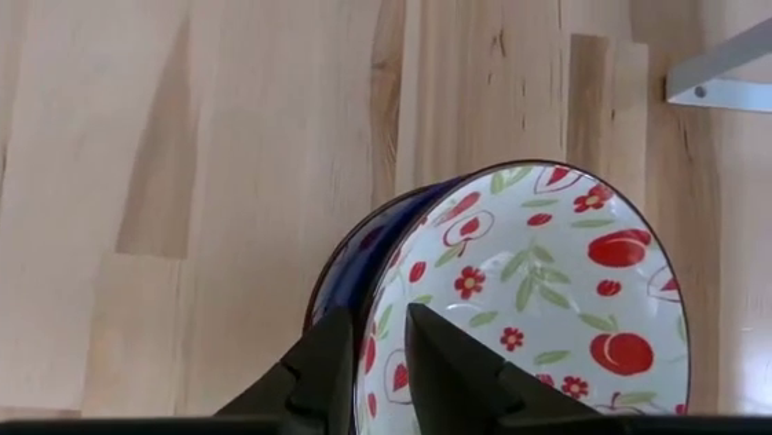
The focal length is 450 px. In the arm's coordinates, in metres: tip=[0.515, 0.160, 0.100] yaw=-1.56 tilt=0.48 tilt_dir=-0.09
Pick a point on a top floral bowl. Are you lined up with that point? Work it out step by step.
Top floral bowl: pixel (571, 274)
Where the gripper would land: (349, 310)
Gap right in the picture ~ 0.065 m
Gap up in the picture ~ 0.013 m
Picture right, in the arm's axes = (cos(yaw), sin(yaw)) = (cos(-1.56), sin(-1.56)) = (0.011, -1.000)
Picture up, in the arm's axes = (-sin(yaw), cos(yaw)) = (1.000, 0.011)
Move = gap right * picture right + gap up * picture up = 0.065 * (0.011, -1.000) + 0.013 * (1.000, 0.011) = (0.014, -0.065) m
New position = tip + move = (0.515, 0.160) + (0.014, -0.065) = (0.529, 0.095) m
Length of the move = sqrt(0.014**2 + (-0.065)**2) = 0.066 m
Lined up (within 0.02 m)? 0.066 >= 0.02, so no
